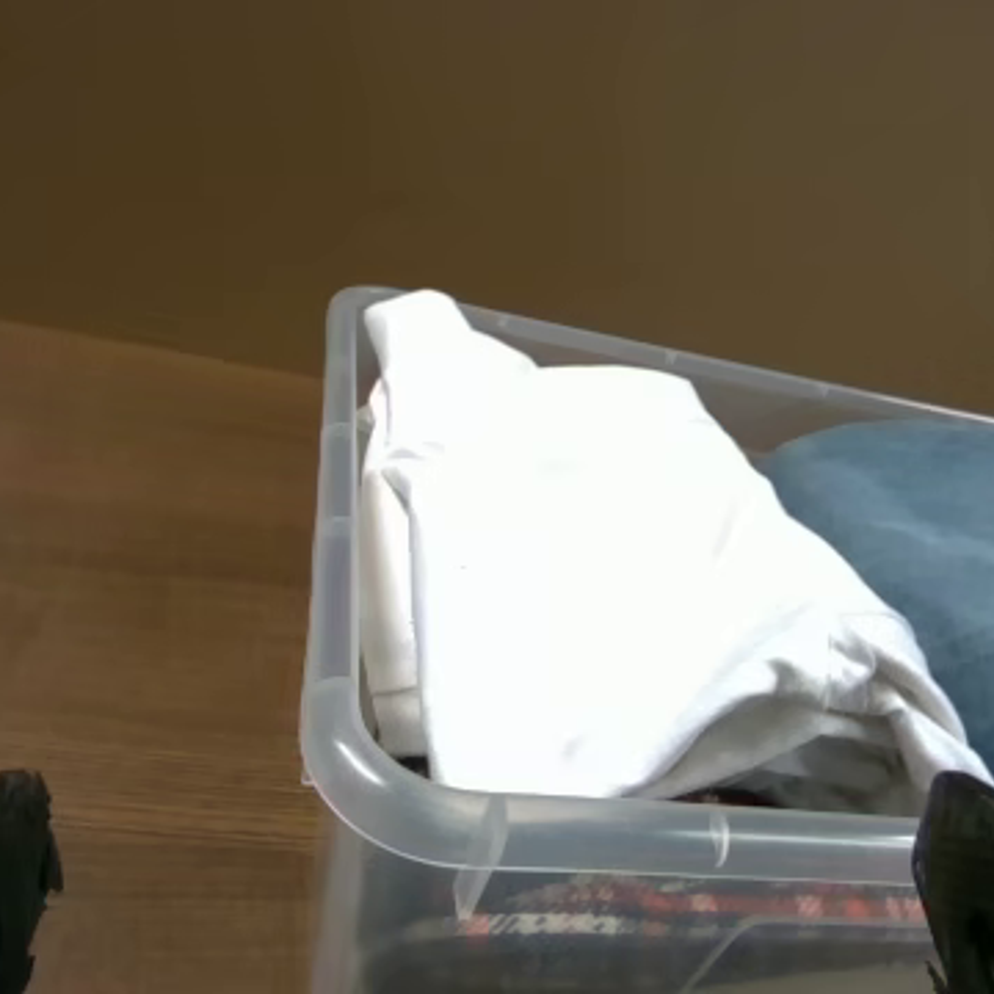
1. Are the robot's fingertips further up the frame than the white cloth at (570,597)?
No.
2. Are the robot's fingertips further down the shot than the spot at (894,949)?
No.
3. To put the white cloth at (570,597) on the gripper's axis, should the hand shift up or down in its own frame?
For pointing at the white cloth at (570,597), the required vertical shift in the end effector's frame is down.
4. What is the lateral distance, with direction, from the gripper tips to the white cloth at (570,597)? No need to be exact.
2 centimetres to the right to line up with the white cloth at (570,597).
